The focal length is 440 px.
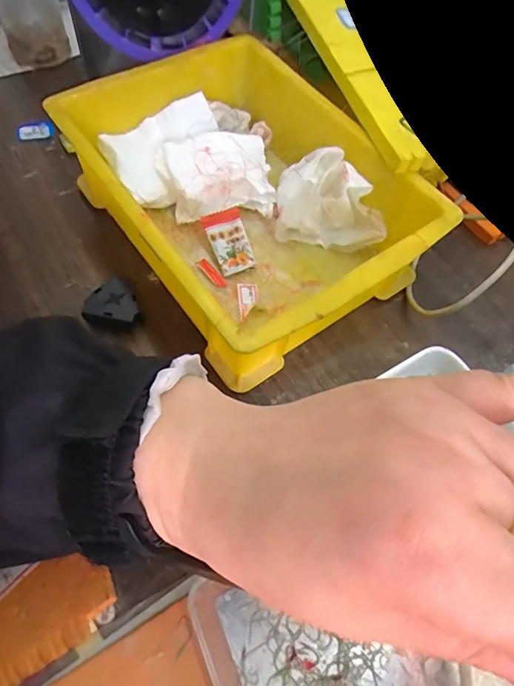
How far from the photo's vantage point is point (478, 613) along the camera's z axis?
9.7cm

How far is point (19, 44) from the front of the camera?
43.8cm

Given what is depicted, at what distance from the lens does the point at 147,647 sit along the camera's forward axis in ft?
0.720

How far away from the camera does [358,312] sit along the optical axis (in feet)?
1.085

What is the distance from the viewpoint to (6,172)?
370 millimetres

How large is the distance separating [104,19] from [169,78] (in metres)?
0.089

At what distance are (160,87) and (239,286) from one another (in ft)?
0.566

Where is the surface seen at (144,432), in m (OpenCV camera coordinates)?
(-0.039, 0.031, 0.151)

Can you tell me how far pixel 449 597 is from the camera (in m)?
0.099

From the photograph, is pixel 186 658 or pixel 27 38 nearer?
pixel 186 658

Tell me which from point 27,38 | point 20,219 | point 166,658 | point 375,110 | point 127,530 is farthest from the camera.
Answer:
point 27,38

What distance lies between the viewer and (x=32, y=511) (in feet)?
0.494

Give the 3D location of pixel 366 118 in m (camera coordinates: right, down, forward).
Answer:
(0.076, -0.156, 0.307)

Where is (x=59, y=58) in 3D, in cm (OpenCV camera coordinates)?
(-20.9, -30.1, 46.9)

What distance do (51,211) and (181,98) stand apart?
0.465 ft

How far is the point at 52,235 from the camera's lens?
352 millimetres

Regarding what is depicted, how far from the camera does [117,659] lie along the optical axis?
0.217 metres

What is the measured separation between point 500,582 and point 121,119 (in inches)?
14.51

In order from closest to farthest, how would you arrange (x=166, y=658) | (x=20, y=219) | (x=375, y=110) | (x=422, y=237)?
(x=166, y=658)
(x=422, y=237)
(x=375, y=110)
(x=20, y=219)

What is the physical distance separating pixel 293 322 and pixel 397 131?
0.163 metres

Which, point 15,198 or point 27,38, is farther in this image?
point 27,38

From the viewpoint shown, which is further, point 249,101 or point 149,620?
point 249,101

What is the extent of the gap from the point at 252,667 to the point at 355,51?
0.415 meters
